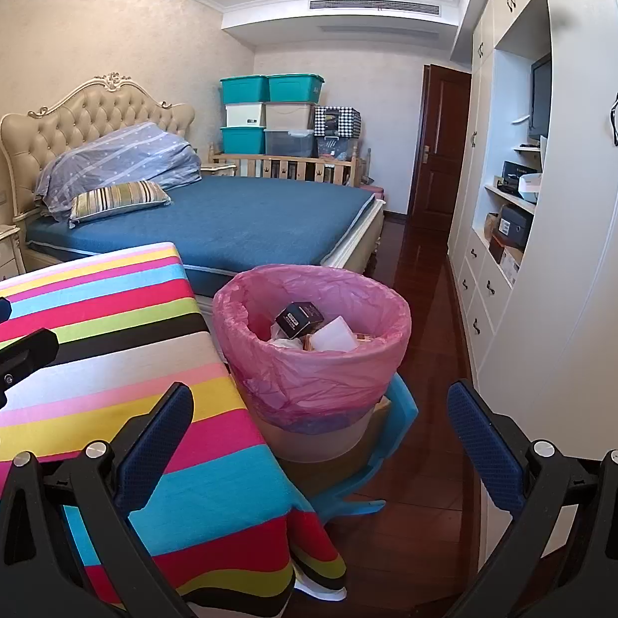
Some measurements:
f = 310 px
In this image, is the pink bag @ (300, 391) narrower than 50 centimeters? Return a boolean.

True

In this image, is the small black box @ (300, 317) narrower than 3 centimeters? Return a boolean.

False

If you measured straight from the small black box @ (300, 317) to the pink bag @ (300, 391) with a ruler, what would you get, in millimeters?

146 millimeters

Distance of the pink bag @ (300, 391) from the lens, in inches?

12.0 inches

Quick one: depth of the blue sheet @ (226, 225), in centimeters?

113.1 centimeters

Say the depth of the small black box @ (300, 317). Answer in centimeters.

43.2 centimeters

